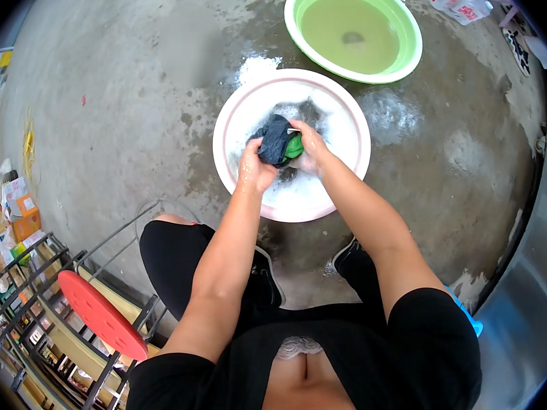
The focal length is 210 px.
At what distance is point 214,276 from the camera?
1.059 ft

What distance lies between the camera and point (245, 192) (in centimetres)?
38.0

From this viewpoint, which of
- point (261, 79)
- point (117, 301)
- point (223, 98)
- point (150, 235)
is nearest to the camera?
point (150, 235)

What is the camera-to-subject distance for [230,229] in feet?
1.162

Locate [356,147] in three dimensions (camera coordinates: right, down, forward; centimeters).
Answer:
(18.6, -13.0, 43.4)

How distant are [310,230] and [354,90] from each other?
444mm

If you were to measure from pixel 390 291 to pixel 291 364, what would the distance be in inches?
6.59

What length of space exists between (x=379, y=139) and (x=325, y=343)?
55.5 centimetres

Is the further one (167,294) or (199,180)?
(199,180)

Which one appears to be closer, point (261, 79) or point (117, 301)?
point (261, 79)

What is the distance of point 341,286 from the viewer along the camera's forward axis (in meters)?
0.740

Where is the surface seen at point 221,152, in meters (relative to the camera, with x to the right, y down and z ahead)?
(-0.120, -0.121, 0.467)

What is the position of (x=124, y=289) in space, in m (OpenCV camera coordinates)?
(-0.957, 0.535, 1.018)

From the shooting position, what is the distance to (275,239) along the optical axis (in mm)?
672

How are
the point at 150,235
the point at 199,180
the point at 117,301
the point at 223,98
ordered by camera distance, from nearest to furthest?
the point at 150,235 < the point at 223,98 < the point at 199,180 < the point at 117,301

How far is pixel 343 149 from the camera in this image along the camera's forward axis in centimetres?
45.7

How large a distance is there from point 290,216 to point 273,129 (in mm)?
209

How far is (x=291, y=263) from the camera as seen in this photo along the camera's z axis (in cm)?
70.5

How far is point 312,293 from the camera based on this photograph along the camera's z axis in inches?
29.79

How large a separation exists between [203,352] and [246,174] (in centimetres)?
30.2

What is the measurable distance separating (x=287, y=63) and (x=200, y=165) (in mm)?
396

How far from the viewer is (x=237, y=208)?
0.369m
